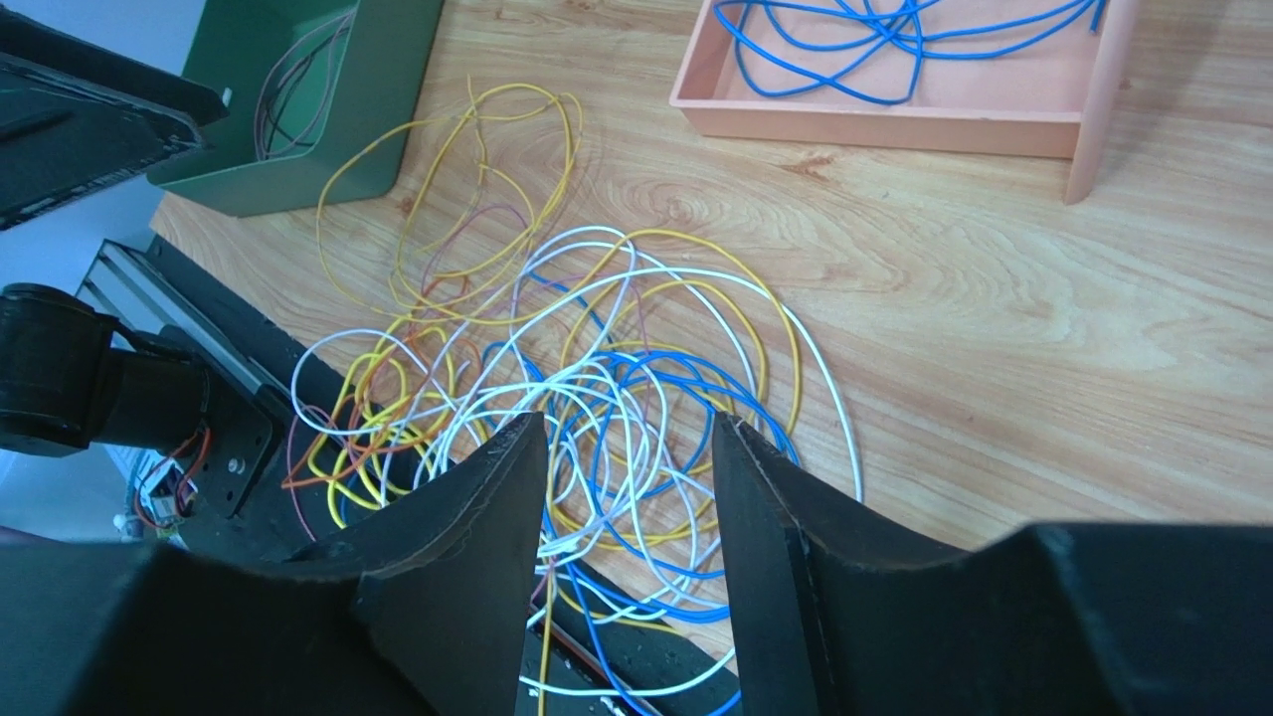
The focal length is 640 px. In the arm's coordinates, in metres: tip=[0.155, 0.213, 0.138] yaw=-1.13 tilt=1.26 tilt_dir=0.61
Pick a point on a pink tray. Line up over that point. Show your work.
Pink tray: pixel (1018, 122)
Spot straight below the gripper: (780, 491)
Error right in the picture ≈ 0.103 m
Error up in the picture ≈ 0.115 m
Picture right, in the arm's axes = (cos(yaw), sin(yaw)) = (cos(-1.13), sin(-1.13)) = (0.427, -0.904)
Picture up, in the arm's axes = (-sin(yaw), cos(yaw)) = (0.904, 0.427)
Move = error right × picture right + error up × picture up = 0.103 × (0.427, -0.904) + 0.115 × (0.904, 0.427) = (0.148, -0.044) m
Goal = tip + move = (0.155, 0.213) + (0.148, -0.044) = (0.303, 0.169) m
Distance to move = √(0.148² + (-0.044)²) = 0.154 m
Lined up before moving (within 0.02 m)? 0.154 ≥ 0.02, so no
